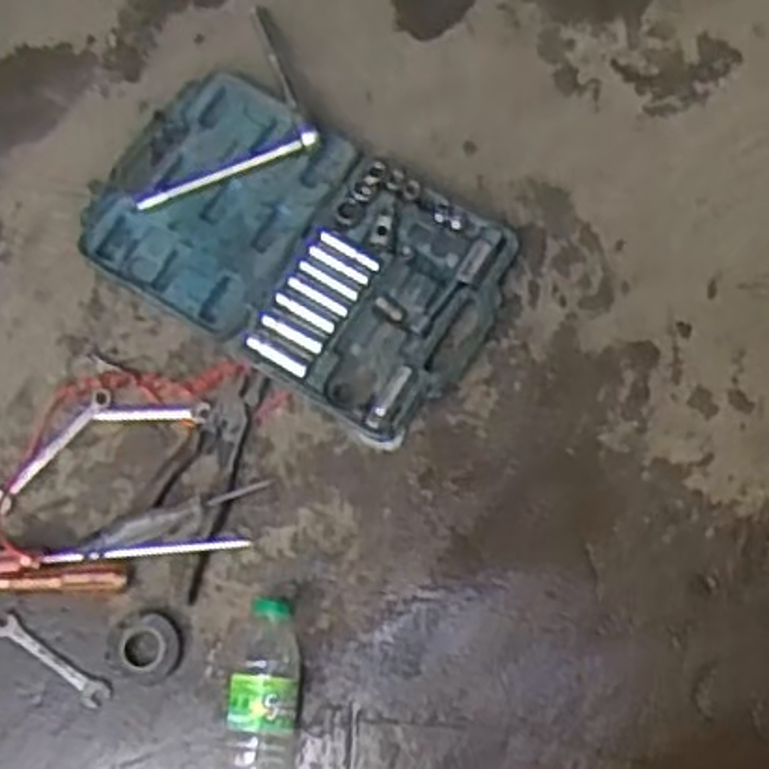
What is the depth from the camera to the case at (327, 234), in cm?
114.8
